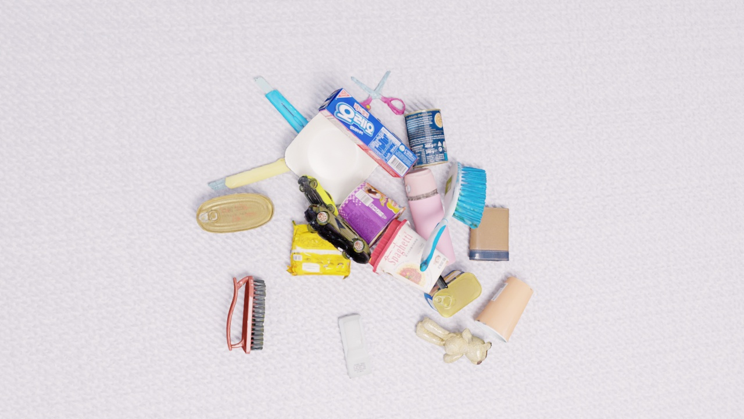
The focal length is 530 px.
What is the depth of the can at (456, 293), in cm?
108.8
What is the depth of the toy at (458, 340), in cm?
110.5
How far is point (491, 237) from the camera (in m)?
1.113
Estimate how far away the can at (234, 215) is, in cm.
104.2
